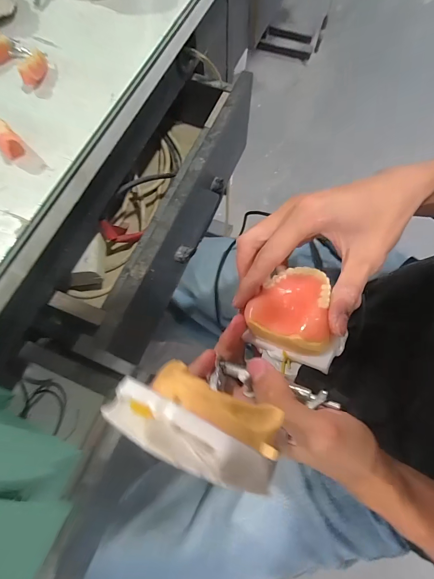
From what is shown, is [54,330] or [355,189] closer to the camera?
[355,189]

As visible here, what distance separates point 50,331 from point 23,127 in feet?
0.666

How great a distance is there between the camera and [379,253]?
0.218 m

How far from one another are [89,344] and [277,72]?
1.459 meters

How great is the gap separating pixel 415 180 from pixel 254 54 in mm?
1427

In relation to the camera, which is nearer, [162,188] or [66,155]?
[66,155]

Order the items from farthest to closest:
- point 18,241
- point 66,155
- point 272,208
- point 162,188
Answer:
point 272,208 > point 162,188 > point 66,155 > point 18,241

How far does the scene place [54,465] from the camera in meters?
0.177

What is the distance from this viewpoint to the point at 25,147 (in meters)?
0.230

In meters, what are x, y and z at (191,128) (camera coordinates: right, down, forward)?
(-0.039, -0.245, 0.471)

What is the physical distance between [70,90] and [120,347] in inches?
10.61

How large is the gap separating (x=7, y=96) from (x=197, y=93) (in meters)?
0.330

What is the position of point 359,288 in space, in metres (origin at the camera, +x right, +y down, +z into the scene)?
(0.098, -0.001, 0.213)

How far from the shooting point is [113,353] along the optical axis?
380 millimetres

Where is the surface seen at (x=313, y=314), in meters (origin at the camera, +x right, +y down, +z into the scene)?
(0.067, 0.017, 0.214)

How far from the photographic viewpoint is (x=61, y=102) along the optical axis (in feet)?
0.826

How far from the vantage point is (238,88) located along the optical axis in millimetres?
383

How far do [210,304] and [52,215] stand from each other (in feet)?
0.993

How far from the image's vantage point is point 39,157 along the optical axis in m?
0.228

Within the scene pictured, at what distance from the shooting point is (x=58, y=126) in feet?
0.797

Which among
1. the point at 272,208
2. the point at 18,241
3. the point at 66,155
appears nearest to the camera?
the point at 18,241

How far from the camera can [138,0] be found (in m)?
0.301
